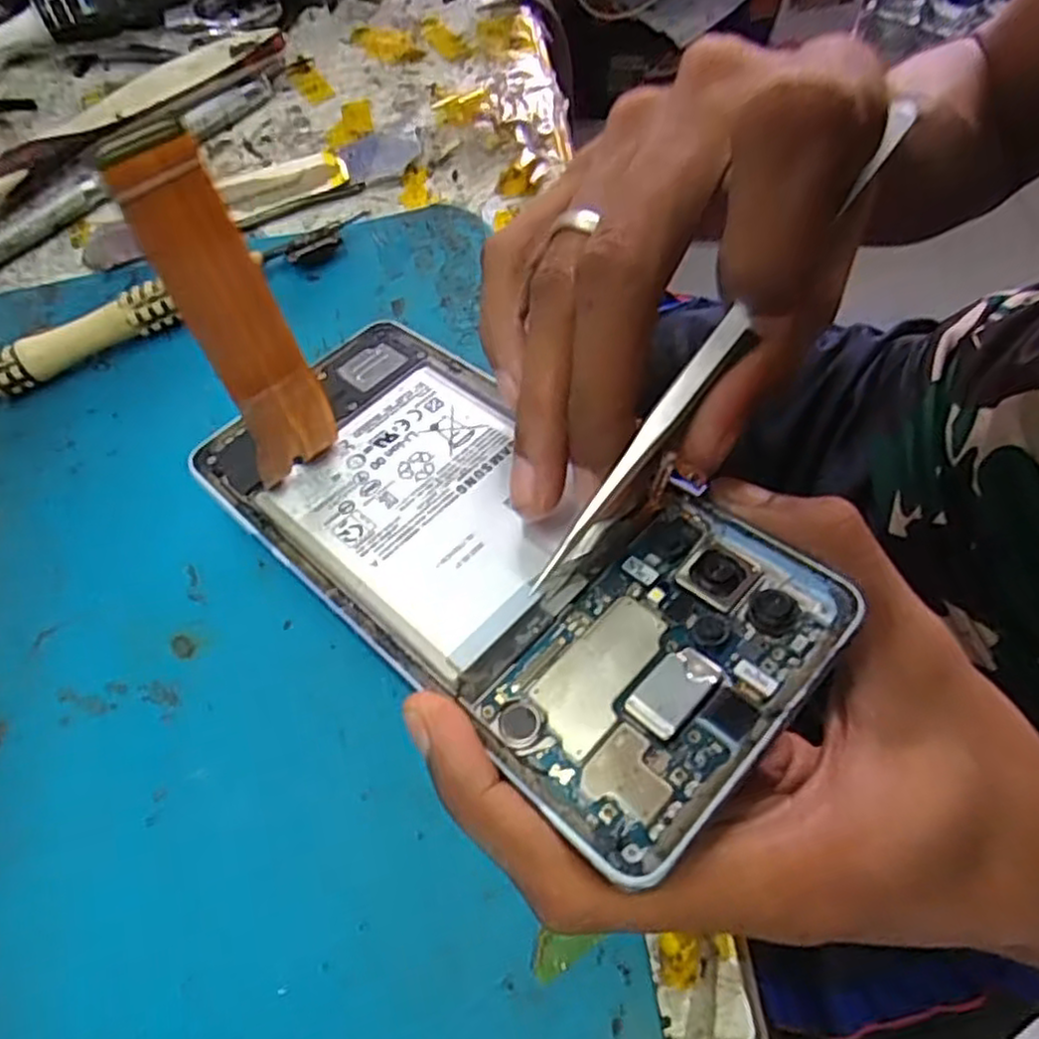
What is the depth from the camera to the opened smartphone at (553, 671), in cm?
16.8
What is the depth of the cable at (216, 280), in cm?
14.8
